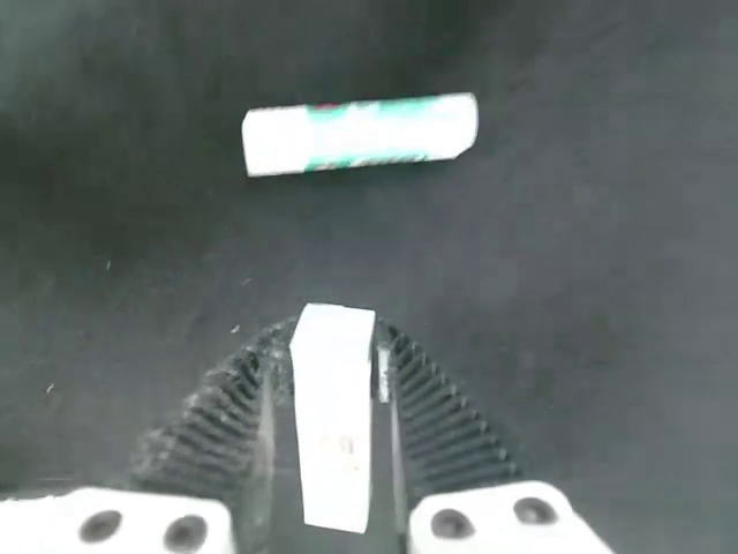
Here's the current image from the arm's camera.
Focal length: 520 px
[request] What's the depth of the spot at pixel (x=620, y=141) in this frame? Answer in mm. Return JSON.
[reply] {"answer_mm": 240}
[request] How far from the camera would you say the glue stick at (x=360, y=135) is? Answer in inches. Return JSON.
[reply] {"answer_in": 7.9}
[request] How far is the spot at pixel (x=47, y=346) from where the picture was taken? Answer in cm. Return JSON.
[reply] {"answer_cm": 21.2}
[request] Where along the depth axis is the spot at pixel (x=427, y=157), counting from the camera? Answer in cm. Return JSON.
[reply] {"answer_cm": 21.5}
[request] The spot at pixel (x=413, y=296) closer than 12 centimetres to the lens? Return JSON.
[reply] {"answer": false}
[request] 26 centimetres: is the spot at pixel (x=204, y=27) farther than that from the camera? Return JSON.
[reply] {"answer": false}
